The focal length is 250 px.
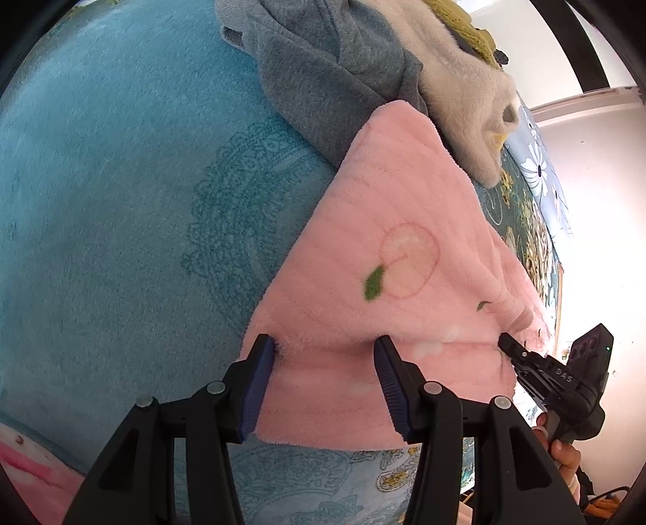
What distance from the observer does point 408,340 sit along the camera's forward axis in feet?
0.336

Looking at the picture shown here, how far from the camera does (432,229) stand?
0.104 metres

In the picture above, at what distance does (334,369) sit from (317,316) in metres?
0.023

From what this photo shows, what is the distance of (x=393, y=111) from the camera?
10.2 centimetres

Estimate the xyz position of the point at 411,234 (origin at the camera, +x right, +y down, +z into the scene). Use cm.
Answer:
(3.8, -1.7, 10.0)

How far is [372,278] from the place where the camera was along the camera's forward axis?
9.5 cm

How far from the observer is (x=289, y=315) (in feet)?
0.302

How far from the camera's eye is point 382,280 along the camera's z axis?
0.097 m

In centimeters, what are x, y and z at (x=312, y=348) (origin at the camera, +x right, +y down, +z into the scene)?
(-0.3, 2.8, 9.2)

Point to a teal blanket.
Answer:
[121,182]

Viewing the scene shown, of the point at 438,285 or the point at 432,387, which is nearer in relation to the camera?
the point at 432,387

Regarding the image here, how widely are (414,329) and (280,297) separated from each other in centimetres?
5.9

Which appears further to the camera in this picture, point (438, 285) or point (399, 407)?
point (438, 285)

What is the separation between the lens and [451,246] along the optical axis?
0.352ft

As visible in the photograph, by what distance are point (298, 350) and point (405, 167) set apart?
9.1cm

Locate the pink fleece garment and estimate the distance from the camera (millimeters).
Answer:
(384,283), 97 millimeters

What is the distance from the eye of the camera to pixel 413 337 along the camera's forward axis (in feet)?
0.335

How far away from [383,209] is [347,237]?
0.79 inches

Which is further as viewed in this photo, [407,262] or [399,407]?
[407,262]
